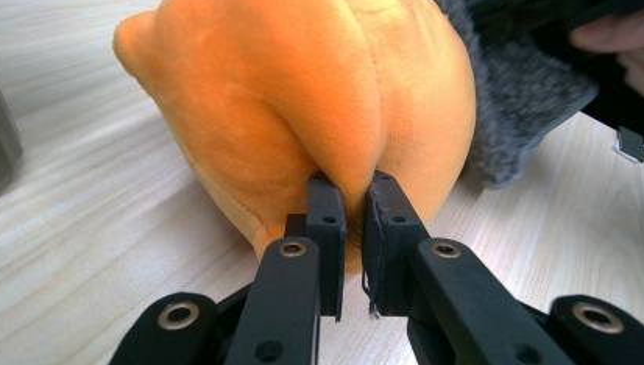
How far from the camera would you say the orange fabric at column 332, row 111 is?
8.3 centimeters
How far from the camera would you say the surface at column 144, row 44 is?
9.5 centimeters
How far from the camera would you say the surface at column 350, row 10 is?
8.3 centimeters
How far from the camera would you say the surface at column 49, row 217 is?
13.6 centimeters
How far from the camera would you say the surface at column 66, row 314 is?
11.7 centimeters
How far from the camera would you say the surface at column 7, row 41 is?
19.8 centimeters
